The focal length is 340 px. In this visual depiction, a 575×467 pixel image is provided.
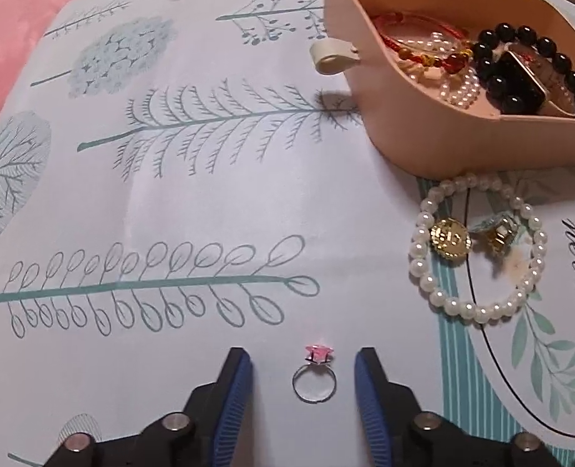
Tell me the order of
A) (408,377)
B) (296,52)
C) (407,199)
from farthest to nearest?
(296,52), (407,199), (408,377)

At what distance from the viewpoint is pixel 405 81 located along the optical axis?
4.43 inches

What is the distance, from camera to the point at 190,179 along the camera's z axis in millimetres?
156

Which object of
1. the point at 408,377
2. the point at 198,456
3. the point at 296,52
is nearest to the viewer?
the point at 198,456

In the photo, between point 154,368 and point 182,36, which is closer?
point 154,368

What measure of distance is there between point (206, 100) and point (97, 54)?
121 mm

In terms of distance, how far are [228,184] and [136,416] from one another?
11.1 centimetres

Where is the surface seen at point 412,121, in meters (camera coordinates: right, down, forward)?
(0.049, -0.046, 0.125)

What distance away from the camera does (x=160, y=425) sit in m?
0.072

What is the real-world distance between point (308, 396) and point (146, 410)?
0.068 metres

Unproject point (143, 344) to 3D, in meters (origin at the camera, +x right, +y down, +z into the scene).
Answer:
(-0.062, 0.046, 0.130)

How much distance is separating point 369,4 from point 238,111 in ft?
0.369

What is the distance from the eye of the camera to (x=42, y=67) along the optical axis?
20.9 centimetres

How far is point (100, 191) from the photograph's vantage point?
15.8 centimetres

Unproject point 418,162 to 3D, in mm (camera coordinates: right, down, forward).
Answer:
(58, -33, 143)

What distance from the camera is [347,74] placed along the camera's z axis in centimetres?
17.1

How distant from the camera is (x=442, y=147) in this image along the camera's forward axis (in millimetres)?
129

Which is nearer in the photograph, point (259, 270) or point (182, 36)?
point (259, 270)

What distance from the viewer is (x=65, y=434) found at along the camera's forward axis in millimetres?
115

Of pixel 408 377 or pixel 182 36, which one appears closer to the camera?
pixel 408 377

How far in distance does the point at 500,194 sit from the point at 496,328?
2.62 inches

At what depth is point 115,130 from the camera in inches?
6.77

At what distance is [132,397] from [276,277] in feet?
0.269
